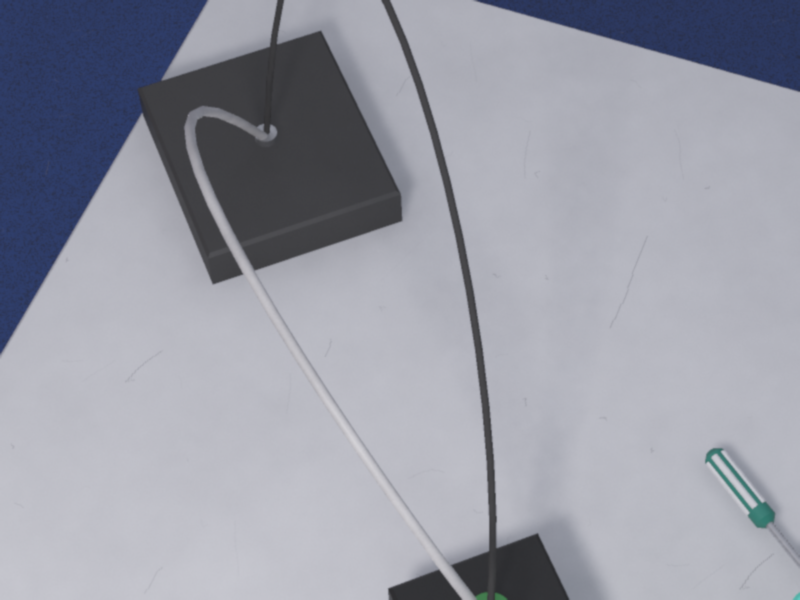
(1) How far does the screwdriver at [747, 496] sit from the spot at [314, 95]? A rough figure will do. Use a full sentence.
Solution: Measured point to point, the spot at [314, 95] and the screwdriver at [747, 496] are 34 cm apart.
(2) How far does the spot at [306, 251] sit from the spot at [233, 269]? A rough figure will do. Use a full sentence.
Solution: Measured point to point, the spot at [233, 269] and the spot at [306, 251] are 4 cm apart.
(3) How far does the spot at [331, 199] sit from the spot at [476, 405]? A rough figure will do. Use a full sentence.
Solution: Measured point to point, the spot at [476, 405] and the spot at [331, 199] are 14 cm apart.
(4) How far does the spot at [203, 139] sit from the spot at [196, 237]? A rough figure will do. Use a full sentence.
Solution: Measured point to point, the spot at [196, 237] and the spot at [203, 139] are 6 cm apart.
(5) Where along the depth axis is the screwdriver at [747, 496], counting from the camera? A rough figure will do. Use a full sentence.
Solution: The screwdriver at [747, 496] is at a depth of 108 cm.
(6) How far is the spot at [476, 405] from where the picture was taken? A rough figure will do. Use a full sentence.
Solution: The camera depth at the spot at [476, 405] is 113 cm.
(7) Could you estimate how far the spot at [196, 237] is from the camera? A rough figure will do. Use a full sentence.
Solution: The camera's distance to the spot at [196, 237] comes out to 117 cm.
